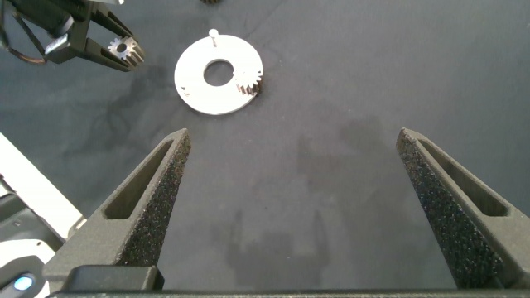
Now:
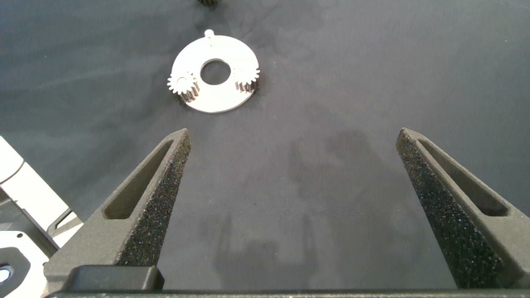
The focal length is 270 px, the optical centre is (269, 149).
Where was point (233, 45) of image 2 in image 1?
[237, 44]
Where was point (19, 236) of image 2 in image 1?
[38, 244]
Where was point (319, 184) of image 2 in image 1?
[330, 185]
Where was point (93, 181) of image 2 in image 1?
[105, 189]
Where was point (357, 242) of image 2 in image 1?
[371, 245]
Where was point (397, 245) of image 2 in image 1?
[414, 246]
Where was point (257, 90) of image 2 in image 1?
[261, 92]
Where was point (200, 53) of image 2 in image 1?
[204, 53]
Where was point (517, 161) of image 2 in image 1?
out of view
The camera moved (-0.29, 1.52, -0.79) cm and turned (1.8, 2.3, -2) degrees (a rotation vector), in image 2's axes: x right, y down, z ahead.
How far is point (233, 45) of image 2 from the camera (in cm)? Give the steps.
Same point in image 1: (237, 44)
Lens distortion: small
Without the rotation = (237, 44) rotated by (-1.8, -2.3, 2) degrees = (230, 52)
Shift in y = 52 - 45 = 7 px, too small to triangulate
Depth ≈ 44.1 cm
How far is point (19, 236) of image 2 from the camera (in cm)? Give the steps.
Same point in image 1: (38, 244)
Lens distortion: small
Without the rotation = (38, 244) rotated by (-1.8, -2.3, 2) degrees = (12, 249)
Shift in y = 249 - 236 = 13 px
Pixels from centre = 249 - 149 = 100 px
Depth = (focal length · move down - pixels from centre · move ahead) / shift = (270 · 1.52 - 100 · (-0.79)) / 13 = (410.4 - (-79)) / 13 = 489.4 / 13 = 37.6 cm
